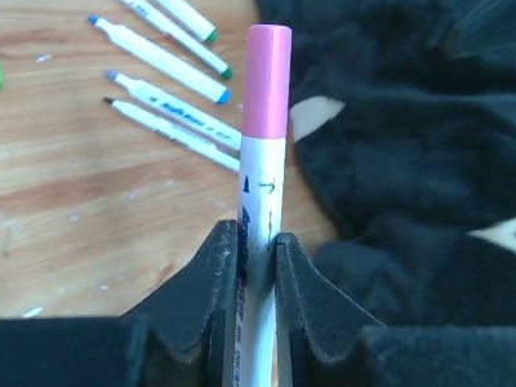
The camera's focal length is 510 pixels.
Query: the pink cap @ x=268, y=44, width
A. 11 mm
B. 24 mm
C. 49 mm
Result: A.
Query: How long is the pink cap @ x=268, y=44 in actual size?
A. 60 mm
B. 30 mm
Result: B.
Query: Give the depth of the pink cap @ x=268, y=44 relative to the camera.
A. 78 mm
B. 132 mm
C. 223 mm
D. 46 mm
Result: B.
